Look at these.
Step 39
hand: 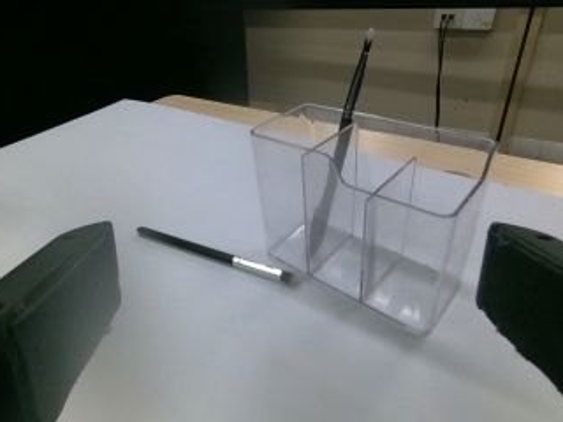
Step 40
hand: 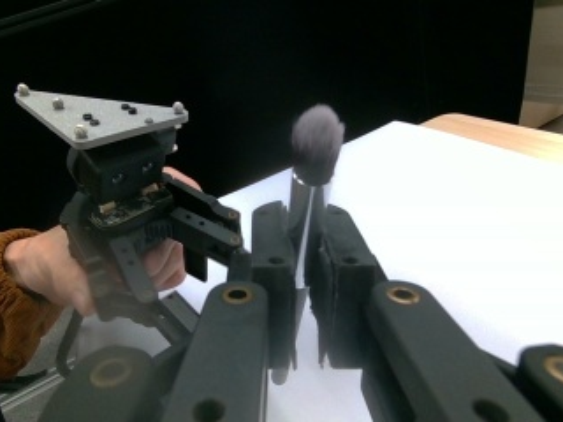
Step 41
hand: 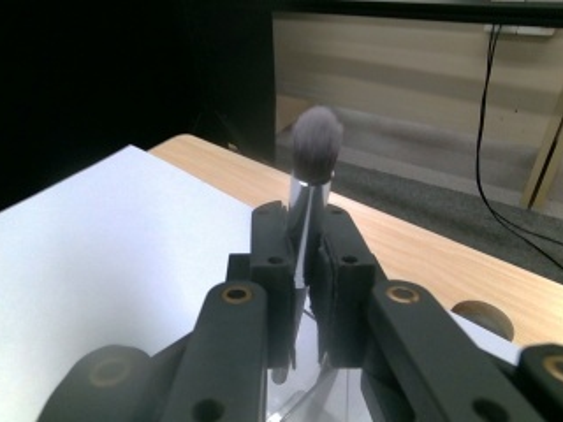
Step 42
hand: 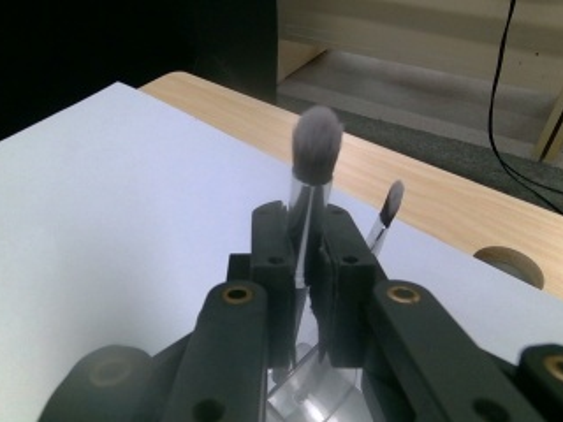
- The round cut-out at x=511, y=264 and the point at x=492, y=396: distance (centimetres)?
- 30.2 cm
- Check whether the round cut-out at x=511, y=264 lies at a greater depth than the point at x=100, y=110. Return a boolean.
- False
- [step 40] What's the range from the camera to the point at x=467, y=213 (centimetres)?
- 36.6 cm
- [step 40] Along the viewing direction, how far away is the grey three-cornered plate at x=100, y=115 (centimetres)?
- 20.9 cm
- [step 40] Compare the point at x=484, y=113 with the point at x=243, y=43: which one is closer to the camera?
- The point at x=243, y=43
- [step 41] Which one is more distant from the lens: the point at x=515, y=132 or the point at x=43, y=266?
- The point at x=515, y=132
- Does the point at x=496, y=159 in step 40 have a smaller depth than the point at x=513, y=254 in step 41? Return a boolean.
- True
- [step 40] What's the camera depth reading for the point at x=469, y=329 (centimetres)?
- 26.3 cm
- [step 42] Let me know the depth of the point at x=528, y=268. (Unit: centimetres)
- 30.2 cm
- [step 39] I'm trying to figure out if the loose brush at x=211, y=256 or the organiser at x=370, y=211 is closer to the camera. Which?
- The organiser
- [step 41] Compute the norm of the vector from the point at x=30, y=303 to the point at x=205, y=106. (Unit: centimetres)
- 90.2 cm
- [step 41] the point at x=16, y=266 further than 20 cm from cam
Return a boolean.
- True
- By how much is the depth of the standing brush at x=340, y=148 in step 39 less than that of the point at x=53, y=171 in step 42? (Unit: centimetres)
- 16.7 cm
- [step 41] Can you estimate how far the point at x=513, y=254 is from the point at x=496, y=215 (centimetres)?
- 18.4 cm
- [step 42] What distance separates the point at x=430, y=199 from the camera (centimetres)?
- 36.1 cm
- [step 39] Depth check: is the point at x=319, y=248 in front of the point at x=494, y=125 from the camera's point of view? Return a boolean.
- True
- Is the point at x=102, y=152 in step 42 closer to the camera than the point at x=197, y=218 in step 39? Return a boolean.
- False
